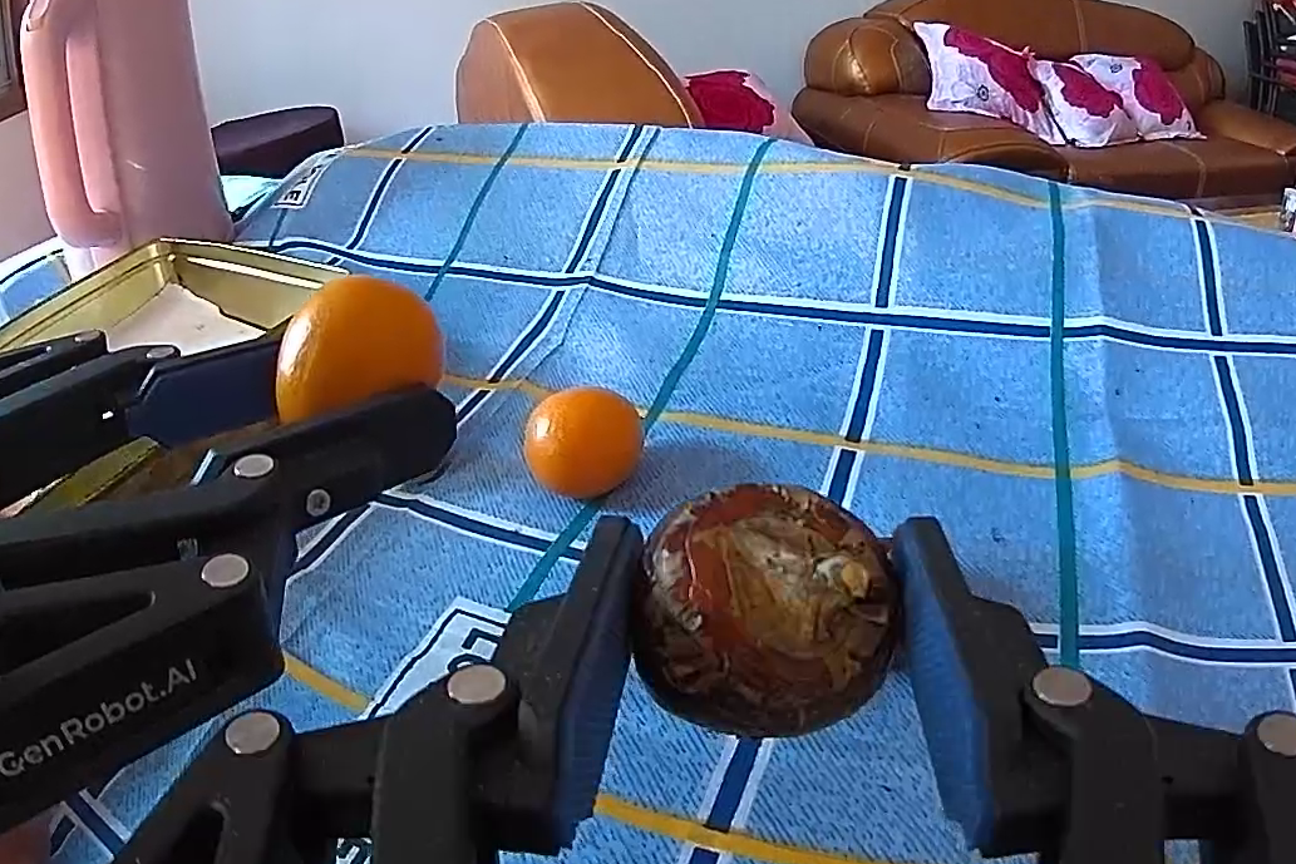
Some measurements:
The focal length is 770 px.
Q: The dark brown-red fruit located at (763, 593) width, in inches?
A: approximately 1.5 inches
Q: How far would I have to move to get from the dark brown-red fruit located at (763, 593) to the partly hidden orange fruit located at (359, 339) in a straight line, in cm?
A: approximately 9.7 centimeters
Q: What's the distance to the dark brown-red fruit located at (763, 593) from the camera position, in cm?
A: approximately 10.0 centimeters
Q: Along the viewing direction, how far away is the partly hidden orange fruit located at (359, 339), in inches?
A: approximately 5.5 inches
